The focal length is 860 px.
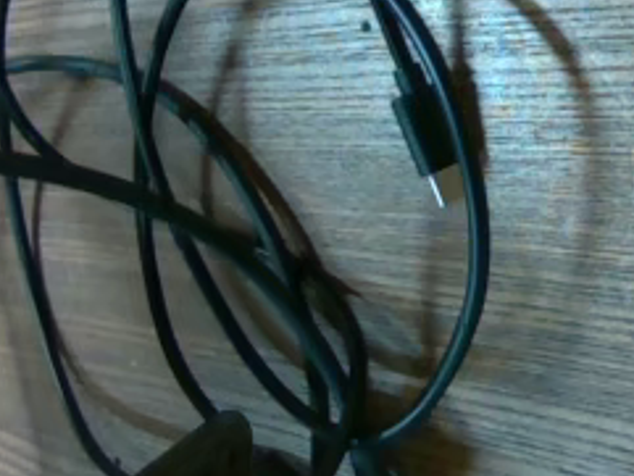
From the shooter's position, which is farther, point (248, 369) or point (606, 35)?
point (248, 369)

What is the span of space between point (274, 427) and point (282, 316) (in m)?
0.026

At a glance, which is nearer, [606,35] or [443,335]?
[606,35]

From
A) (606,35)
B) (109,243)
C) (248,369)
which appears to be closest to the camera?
(606,35)

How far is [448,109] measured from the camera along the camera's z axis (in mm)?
155

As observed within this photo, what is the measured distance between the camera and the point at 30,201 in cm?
26.5

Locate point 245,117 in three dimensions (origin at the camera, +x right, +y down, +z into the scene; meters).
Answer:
(-0.015, -0.028, 0.202)

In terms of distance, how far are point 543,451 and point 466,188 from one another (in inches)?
1.99

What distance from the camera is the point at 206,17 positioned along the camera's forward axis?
0.680 feet

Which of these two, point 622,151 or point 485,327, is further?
point 485,327

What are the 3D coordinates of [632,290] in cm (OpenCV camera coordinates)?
(5.4, 1.0, 14.1)

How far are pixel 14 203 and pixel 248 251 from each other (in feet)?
0.328

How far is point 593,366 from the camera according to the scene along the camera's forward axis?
14.8 cm

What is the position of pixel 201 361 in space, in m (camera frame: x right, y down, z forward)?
(-0.026, 0.029, 0.222)

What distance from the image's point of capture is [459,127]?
0.509 ft

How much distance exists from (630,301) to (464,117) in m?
0.047

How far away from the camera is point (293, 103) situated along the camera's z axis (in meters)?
0.191

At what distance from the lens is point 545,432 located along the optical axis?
0.515ft

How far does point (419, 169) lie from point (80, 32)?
0.121 meters

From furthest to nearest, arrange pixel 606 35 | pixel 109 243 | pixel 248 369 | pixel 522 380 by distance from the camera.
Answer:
pixel 109 243, pixel 248 369, pixel 522 380, pixel 606 35

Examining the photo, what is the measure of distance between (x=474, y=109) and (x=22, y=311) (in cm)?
16.7

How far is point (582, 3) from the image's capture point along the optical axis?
141mm

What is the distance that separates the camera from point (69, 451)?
26.4 centimetres
